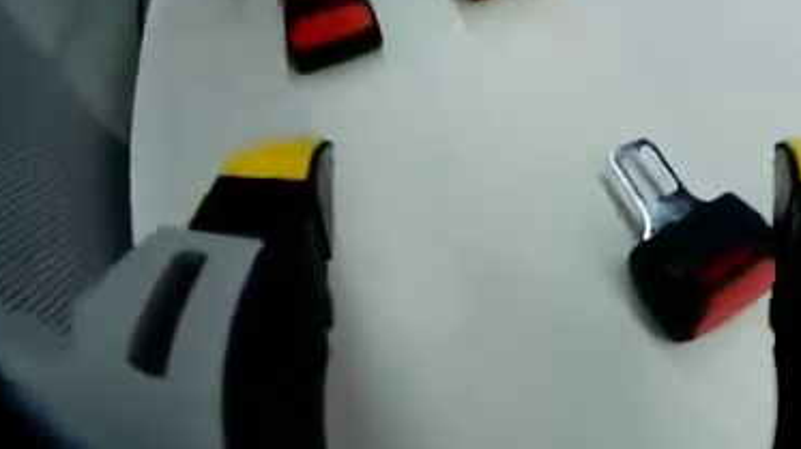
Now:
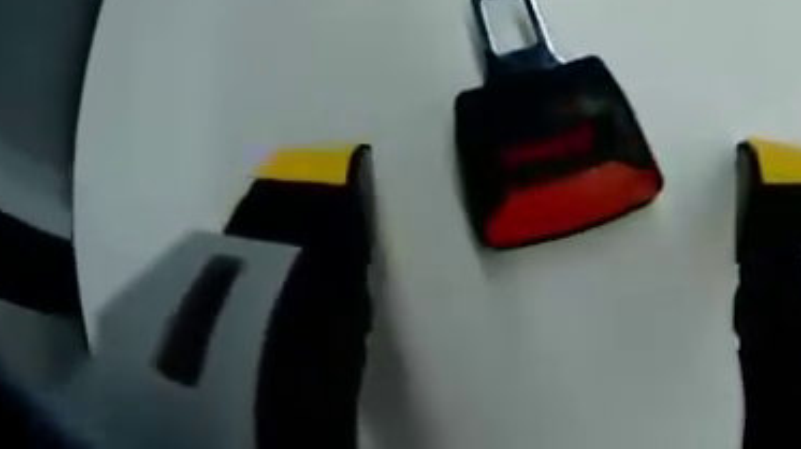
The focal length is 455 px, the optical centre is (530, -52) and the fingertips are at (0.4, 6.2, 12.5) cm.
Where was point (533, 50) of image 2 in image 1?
[675, 195]
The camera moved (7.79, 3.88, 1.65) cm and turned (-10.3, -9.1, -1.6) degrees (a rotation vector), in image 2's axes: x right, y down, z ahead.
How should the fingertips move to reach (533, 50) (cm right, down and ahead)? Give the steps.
In image 1: (675, 195)
Lens distortion: too large to triangulate
Estimated depth ≈ 14.3 cm
Right of the camera = (x − centre x) × depth ÷ focal length = (533 − 530) × 14.3 ÷ 455 = 0.1 cm
Down from the camera = (y − centre y) × depth ÷ focal length = (50 − (-52)) × 14.3 ÷ 455 = 3.2 cm
Offset = (right, down, depth) − fingertips = (0.1, 3.2, 14.3) − (0.4, 6.2, 12.5) = (-0.3, -3.0, 1.8) cm
Is that point where the fingertips would close? no
